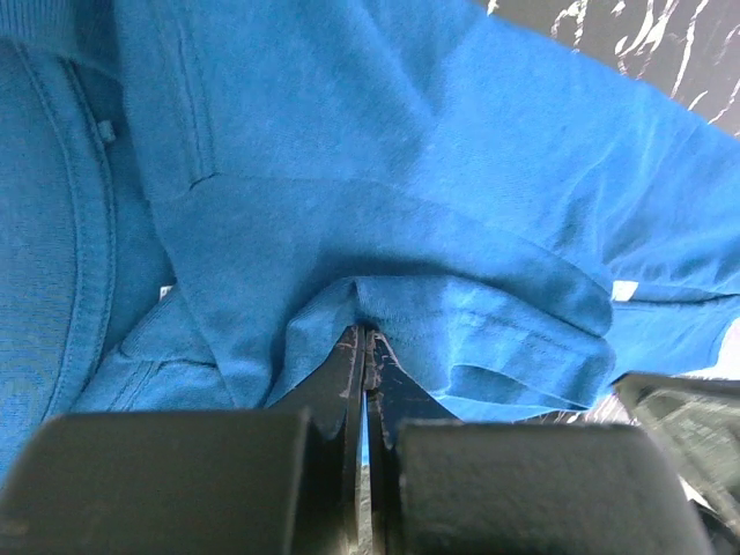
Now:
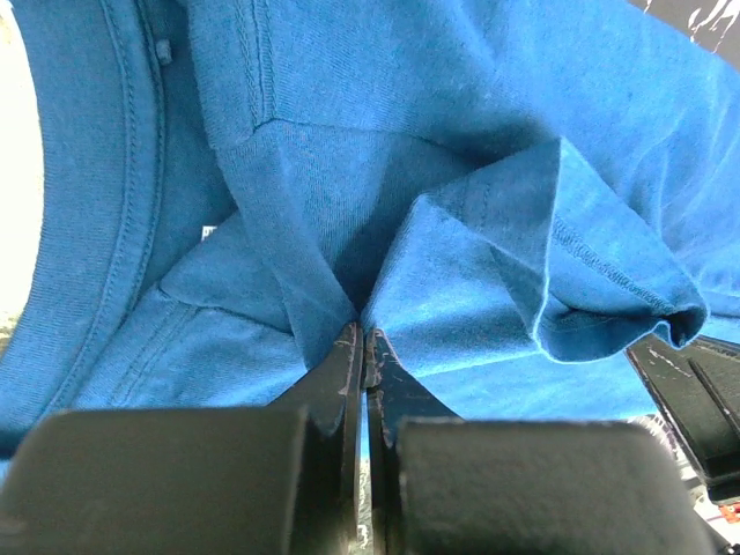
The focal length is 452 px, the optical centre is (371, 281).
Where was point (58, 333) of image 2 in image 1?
[19, 402]
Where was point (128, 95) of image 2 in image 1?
[73, 174]
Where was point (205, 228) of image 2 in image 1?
[162, 288]
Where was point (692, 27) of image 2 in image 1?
[619, 54]
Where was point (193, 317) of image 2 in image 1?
[157, 372]
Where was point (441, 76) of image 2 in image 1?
[384, 134]
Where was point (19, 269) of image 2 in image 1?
out of view
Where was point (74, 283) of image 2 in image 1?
[32, 354]
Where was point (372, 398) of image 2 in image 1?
on the gripper
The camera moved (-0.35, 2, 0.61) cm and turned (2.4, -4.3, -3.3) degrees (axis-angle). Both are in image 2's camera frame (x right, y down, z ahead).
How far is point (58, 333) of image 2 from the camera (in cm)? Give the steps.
Match in image 1: (19, 402)
Lens distortion: small
Corrected for the turn = (19, 402) rotated by (-2.4, 4.3, 3.3) degrees = (61, 397)
Parallax in y = 397 - 333 = 64 px
Pixels from centre = 397 - 281 = 116 px
Depth = (focal length * move down - pixels from centre * move ahead) / parallax = (452 * 2 - 116 * 0.61) / 64 = (904 - 70.76) / 64 = 833.24 / 64 = 13.0 cm
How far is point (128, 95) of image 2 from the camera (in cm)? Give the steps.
Match in image 1: (73, 174)
Lens distortion: small
Corrected for the turn = (73, 174) rotated by (-2.4, 4.3, 3.3) degrees = (128, 183)
Parallax in y = 183 - 95 = 88 px
Pixels from centre = 183 - 281 = -98 px
Depth = (focal length * move down - pixels from centre * move ahead) / parallax = (452 * 2 - (-98) * 0.61) / 88 = (904 - (-59.78)) / 88 = 963.78 / 88 = 11.0 cm
